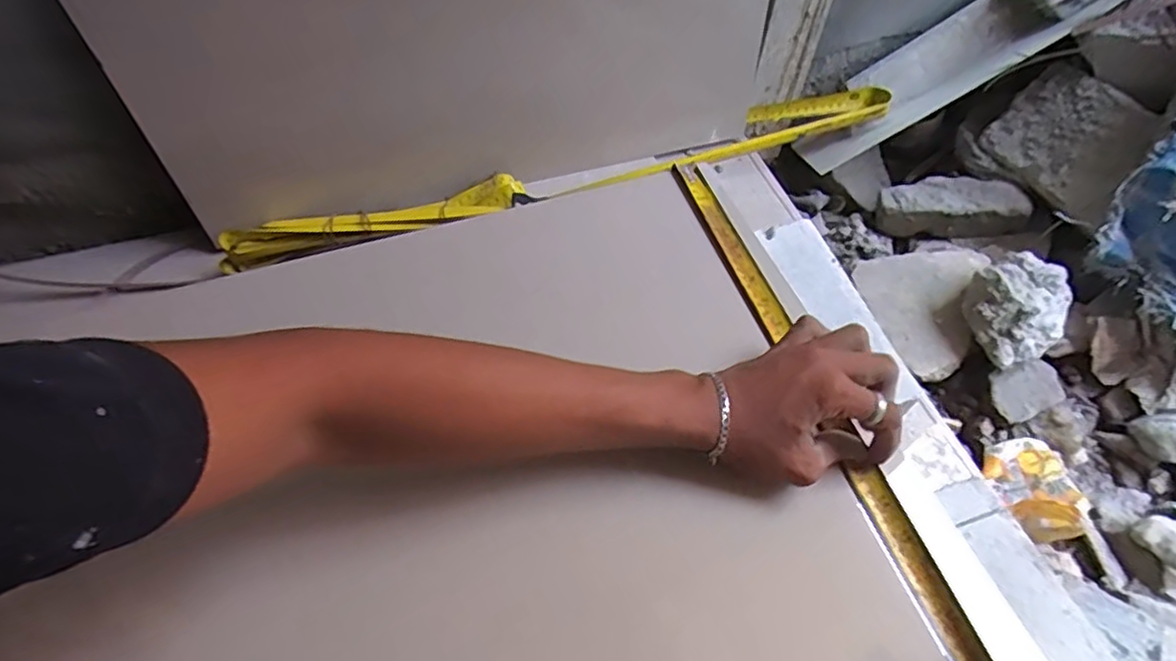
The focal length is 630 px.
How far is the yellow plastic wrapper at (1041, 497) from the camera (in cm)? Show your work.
Opposite edges: (1002, 441), (1073, 539)
True span ≈ 11.5 cm
Span in pixels = √((1073 − 1002)² + (539 − 441)²) = 121 px
Depth = focal length × true span / span in pixels = 630 × 11.5 / 121 = 59.9 cm
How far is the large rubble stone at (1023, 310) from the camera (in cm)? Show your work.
Opposite edges: (1009, 252), (1009, 367)
True span ≈ 12.0 cm
Span in pixels = 367 − 252 = 115 px
Depth = focal length × true span / span in pixels = 630 × 12.0 / 115 = 65.7 cm
